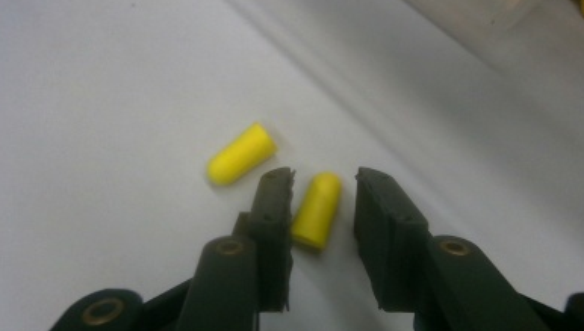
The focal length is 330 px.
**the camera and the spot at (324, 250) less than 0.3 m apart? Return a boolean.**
true

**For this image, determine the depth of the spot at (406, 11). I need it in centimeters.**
roughly 14.5 cm

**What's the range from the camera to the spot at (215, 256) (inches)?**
roughly 2.5 in

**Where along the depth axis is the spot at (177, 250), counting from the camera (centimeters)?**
roughly 11.0 cm

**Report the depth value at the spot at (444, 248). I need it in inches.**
roughly 2.6 in

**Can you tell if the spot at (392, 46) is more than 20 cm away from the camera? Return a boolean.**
false

